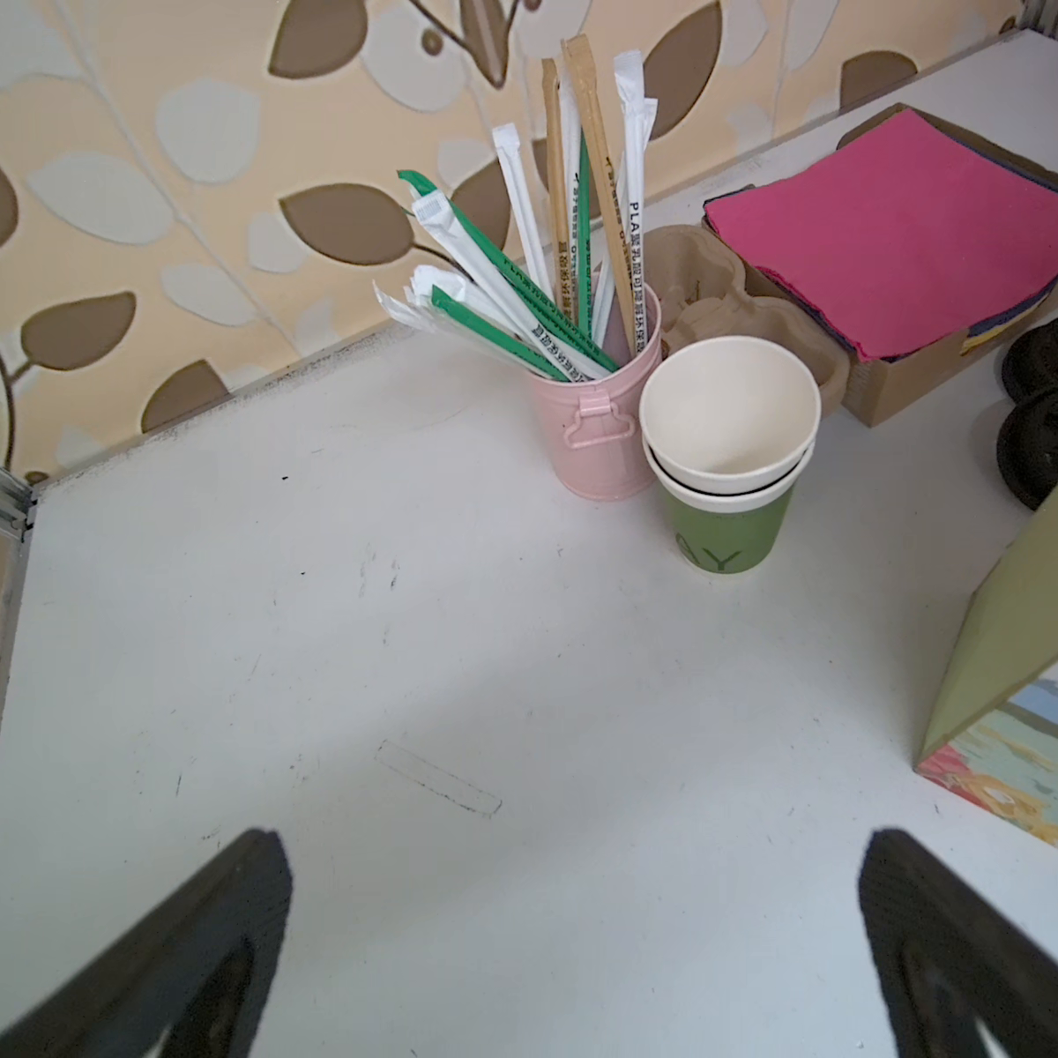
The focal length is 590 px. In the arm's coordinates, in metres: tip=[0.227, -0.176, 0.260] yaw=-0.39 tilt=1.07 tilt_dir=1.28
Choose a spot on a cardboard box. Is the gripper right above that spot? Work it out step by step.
Cardboard box: at (887, 387)
Spot straight below the gripper: (653, 928)
Offset right in the picture ≈ 0.178 m
Offset up in the picture ≈ 0.277 m
Picture right, in the arm's axes = (cos(yaw), sin(yaw)) = (cos(-0.39), sin(-0.39)) = (0.925, -0.380)
Picture up, in the arm's axes = (-sin(yaw), cos(yaw)) = (0.380, 0.925)
Move = offset right × picture right + offset up × picture up = 0.178 × (0.925, -0.380) + 0.277 × (0.380, 0.925) = (0.270, 0.189) m
Target = tip + move = (0.227, -0.176) + (0.270, 0.189) = (0.497, 0.013) m
Distance to move = √(0.270² + 0.189²) = 0.330 m
Lined up (within 0.02 m)? 0.330 ≥ 0.02, so no
